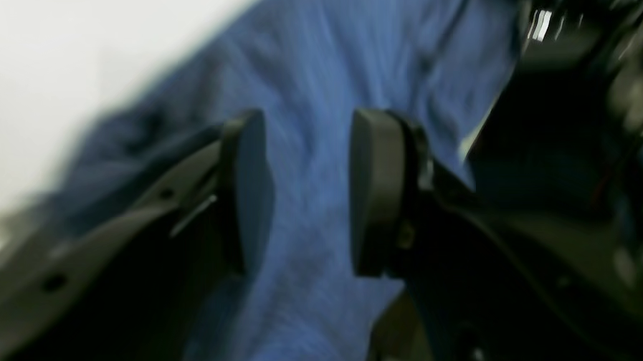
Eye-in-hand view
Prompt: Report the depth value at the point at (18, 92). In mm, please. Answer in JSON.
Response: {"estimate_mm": 127}

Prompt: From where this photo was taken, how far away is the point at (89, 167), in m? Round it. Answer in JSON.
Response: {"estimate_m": 0.14}

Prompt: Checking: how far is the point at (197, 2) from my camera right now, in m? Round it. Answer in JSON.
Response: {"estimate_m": 0.16}

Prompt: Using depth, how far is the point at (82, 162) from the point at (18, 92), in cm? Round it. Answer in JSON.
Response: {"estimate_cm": 3}

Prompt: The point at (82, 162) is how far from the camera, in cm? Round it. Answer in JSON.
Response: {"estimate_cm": 14}

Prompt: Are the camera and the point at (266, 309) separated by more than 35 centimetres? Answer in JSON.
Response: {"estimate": false}

